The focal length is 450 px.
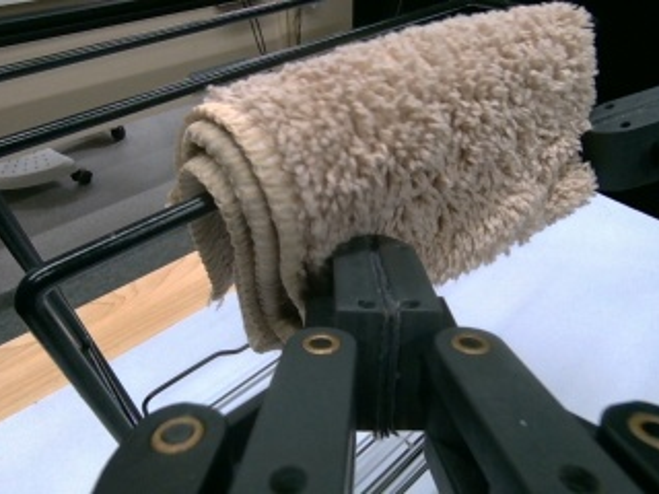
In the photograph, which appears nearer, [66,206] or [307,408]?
[307,408]

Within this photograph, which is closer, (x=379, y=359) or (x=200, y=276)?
(x=379, y=359)

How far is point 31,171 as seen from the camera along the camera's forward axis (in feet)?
4.929

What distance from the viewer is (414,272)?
0.086 metres

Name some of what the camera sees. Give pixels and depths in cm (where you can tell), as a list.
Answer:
- towel (402,155): 11.0 cm
- rail (114,245)

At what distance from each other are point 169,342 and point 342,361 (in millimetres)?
352

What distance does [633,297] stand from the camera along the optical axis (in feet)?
1.375

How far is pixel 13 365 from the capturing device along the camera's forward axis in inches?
14.96

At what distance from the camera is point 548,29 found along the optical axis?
0.434 ft

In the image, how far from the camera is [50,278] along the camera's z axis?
7.3 centimetres

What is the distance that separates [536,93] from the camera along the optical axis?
0.130 m

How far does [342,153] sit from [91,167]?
189.0cm

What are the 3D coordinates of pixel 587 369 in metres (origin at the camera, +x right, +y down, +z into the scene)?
(0.208, 0.099, 0.361)

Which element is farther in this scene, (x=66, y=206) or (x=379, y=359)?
(x=66, y=206)

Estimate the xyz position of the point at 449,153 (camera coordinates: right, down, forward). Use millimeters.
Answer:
(32, -25, 118)

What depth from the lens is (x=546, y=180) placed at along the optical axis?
0.452 ft

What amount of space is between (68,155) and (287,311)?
202.2 cm

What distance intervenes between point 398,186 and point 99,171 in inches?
73.18
